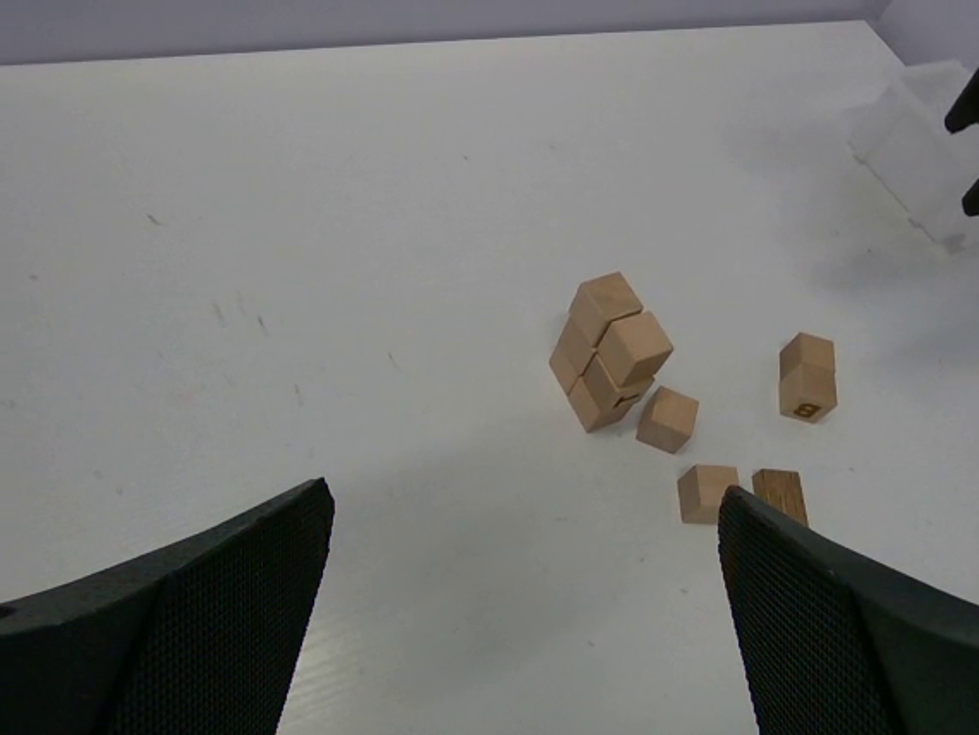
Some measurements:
- How about the cube at x=636, y=346, does it exceed 0.8 inches across? (yes/no)
- Yes.
- For a 2.6 inches opening, is the wood block at x=665, y=426 narrow enough? (yes/no)
- Yes.
